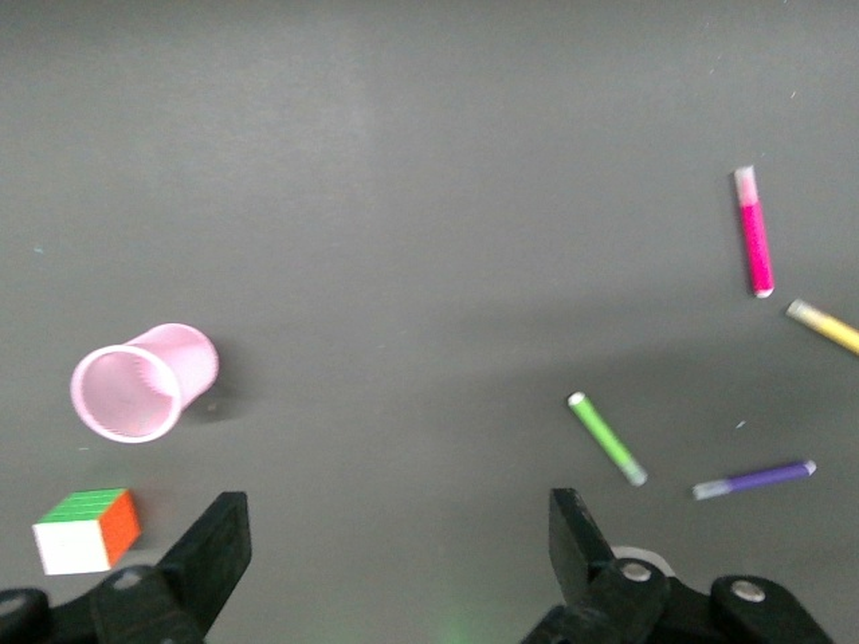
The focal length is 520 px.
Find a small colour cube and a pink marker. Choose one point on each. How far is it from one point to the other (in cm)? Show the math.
Small colour cube: pixel (85, 535), depth ≈ 52.2 cm
Pink marker: pixel (746, 188), depth ≈ 50.8 cm
Gap across the image ≈ 74.7 cm
Depth gap = 52.2 - 50.8 = 1.4 cm
Straight-line distance = √(gap across the image² + depth gap²) = √(74.7² + 1.4²) = 74.7 cm
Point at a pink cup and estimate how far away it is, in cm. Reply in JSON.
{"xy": [132, 388], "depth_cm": 51.6}
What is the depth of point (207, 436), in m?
0.56
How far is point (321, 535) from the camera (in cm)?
59.7
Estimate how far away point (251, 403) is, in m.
0.56
